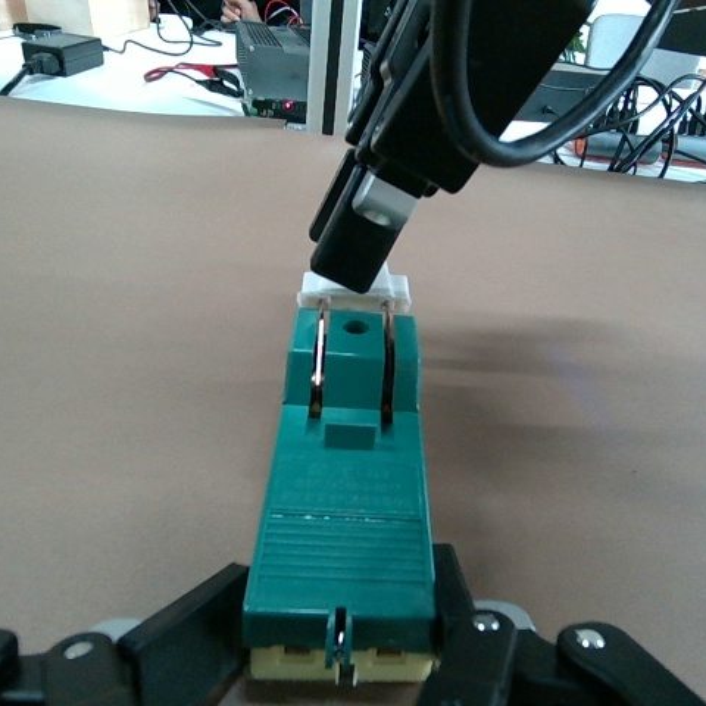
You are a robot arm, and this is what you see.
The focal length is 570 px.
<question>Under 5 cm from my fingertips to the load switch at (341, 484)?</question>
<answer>Yes.</answer>
